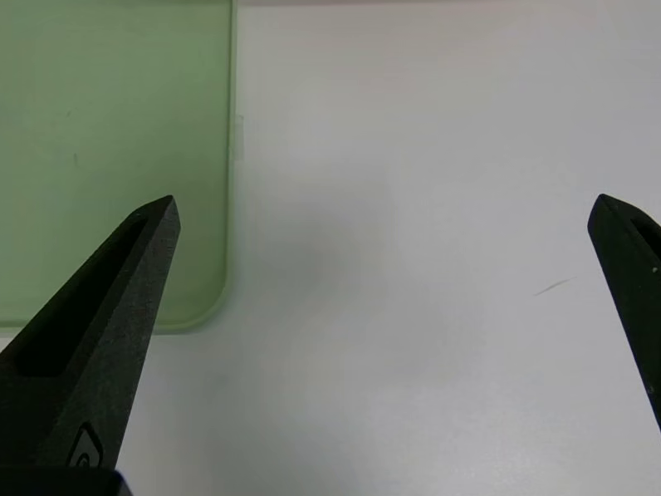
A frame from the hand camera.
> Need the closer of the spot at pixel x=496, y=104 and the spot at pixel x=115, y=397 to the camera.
the spot at pixel x=115, y=397
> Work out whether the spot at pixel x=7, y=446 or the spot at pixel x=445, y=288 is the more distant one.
the spot at pixel x=445, y=288
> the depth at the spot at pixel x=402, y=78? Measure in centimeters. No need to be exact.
36 cm
